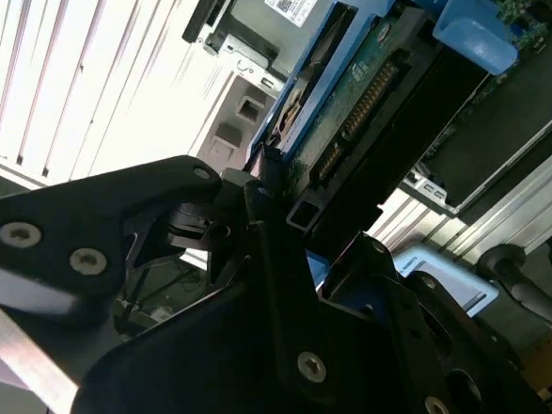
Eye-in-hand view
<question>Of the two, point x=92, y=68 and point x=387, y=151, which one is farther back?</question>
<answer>point x=92, y=68</answer>
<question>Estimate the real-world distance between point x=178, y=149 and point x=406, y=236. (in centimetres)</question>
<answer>40.9</answer>
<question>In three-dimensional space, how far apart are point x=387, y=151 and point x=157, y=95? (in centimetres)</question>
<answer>48.2</answer>
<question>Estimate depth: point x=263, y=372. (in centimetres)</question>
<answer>6.5</answer>
